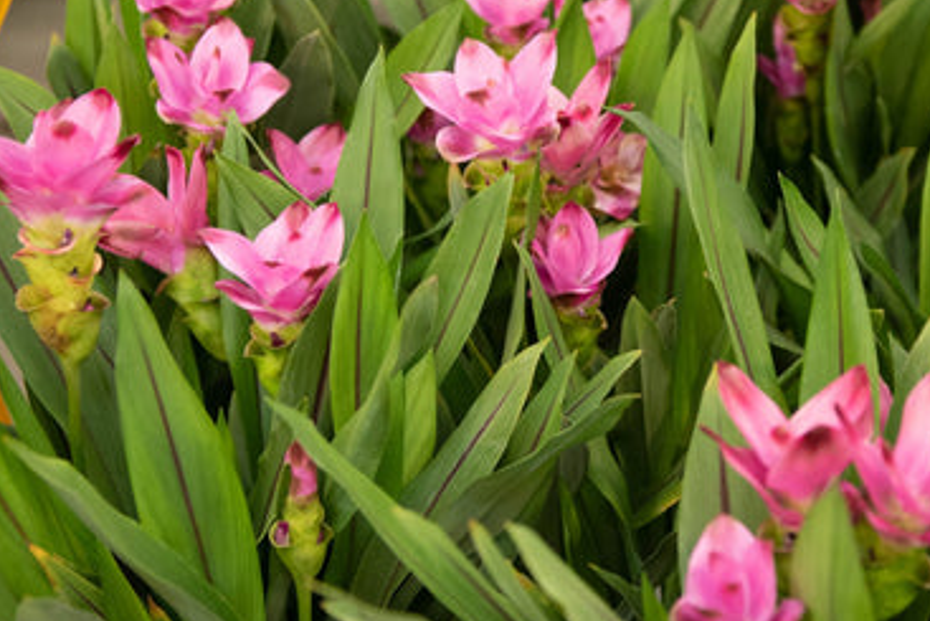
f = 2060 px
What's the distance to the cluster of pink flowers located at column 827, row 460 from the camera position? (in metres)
0.745 m
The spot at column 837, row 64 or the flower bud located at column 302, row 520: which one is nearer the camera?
the flower bud located at column 302, row 520
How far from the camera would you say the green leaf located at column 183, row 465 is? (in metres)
0.882 m
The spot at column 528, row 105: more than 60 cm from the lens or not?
yes
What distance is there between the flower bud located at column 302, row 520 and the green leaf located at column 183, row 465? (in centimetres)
5.9 cm
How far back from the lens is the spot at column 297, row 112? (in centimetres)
120.2 cm
